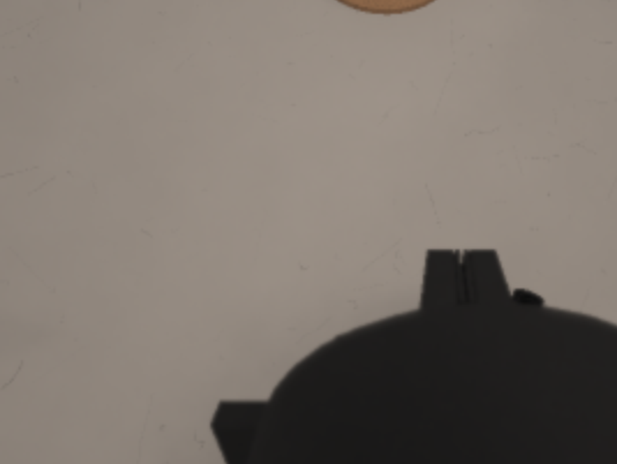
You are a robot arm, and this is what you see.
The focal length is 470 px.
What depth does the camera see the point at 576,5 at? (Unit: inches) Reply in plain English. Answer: The z-distance from the camera to the point at 576,5 is 9.6 inches.
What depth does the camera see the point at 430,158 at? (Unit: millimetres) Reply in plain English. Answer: The camera is separated from the point at 430,158 by 227 millimetres.
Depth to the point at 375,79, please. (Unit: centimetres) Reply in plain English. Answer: From the lens, the point at 375,79 is about 24.8 centimetres away.
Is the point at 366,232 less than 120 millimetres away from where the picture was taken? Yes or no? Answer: no
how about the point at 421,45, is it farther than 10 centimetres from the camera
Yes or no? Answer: yes
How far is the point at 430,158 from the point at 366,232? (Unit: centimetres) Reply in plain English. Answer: Going straight from the point at 430,158 to the point at 366,232 covers 5.1 centimetres.
